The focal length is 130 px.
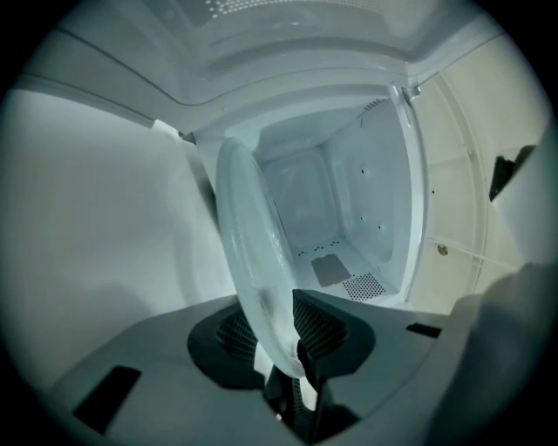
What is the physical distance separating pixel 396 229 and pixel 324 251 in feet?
0.699

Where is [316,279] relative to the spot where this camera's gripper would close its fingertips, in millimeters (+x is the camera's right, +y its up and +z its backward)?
(73, -68, -164)

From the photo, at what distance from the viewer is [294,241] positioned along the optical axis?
387 mm

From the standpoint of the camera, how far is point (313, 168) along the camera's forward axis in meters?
0.318

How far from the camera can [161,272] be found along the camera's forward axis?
0.065 m

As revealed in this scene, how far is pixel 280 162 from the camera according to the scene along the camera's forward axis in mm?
314

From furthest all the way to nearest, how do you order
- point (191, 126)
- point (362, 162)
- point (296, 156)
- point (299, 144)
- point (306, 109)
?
point (296, 156) → point (299, 144) → point (362, 162) → point (306, 109) → point (191, 126)

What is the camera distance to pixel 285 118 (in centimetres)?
10.6

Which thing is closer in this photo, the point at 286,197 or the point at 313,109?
the point at 313,109

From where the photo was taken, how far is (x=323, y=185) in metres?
0.332

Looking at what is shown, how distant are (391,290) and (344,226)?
0.207 meters

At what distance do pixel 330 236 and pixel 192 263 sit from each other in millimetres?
356

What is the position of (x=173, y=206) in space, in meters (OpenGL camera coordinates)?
(-0.089, 0.015, -0.092)

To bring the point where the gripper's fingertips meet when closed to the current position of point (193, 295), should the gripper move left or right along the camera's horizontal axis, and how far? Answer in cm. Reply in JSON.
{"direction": "left", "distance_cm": 7.5}

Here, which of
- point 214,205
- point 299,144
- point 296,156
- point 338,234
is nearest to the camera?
point 214,205

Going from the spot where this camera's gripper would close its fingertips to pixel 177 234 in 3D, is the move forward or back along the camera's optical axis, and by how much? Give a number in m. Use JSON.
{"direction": "back", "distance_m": 0.021}

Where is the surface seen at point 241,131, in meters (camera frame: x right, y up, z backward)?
(-0.035, 0.083, -0.099)

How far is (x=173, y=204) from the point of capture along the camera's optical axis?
92 millimetres

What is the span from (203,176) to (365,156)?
0.789 ft

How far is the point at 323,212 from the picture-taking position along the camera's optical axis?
0.355 meters

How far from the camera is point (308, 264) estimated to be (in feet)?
1.082

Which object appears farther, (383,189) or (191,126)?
(383,189)

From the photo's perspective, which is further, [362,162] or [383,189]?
[362,162]

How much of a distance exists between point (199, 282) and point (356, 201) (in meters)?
0.320

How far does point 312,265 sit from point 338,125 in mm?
303

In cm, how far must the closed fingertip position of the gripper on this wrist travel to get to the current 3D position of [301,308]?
2.5

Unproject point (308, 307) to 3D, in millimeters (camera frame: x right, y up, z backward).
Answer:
(19, -56, -80)
